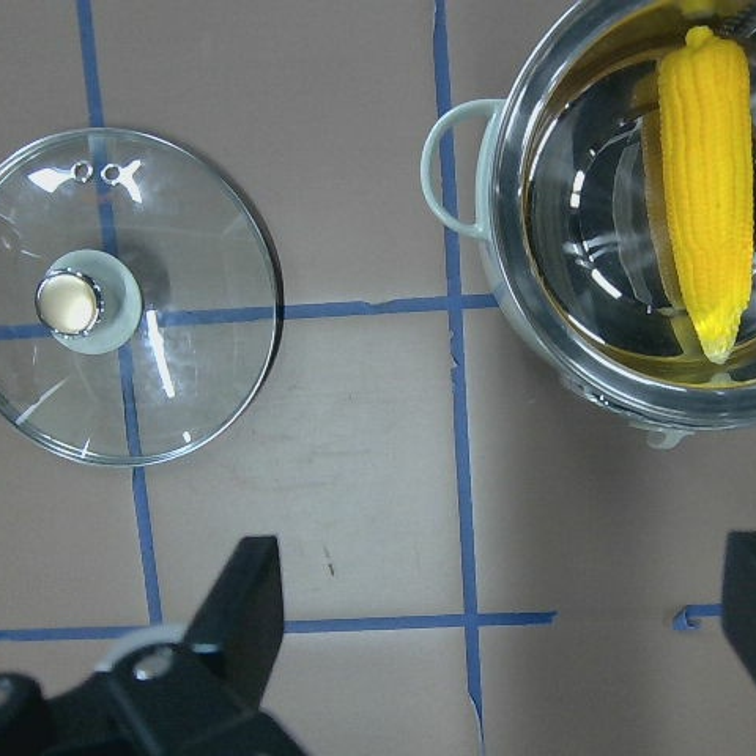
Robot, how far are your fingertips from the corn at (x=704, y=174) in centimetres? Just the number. 31
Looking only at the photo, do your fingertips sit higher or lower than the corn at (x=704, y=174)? lower
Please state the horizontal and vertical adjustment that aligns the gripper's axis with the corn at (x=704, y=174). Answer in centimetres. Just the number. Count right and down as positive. (12, -10)
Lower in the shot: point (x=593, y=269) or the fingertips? the fingertips
